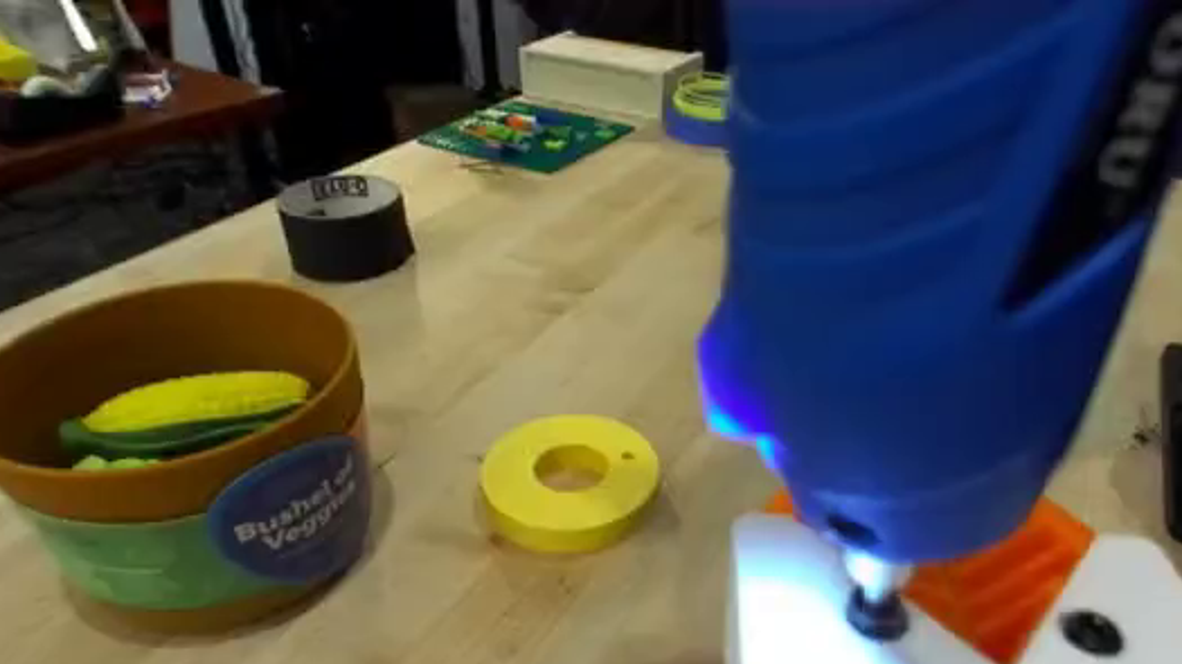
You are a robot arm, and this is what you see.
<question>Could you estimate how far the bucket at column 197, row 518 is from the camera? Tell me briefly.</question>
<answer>0.292 meters from the camera.</answer>
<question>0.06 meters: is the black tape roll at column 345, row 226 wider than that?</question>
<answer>yes</answer>
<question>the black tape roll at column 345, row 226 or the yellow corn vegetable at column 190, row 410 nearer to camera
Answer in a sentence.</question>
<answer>The yellow corn vegetable is in front.</answer>
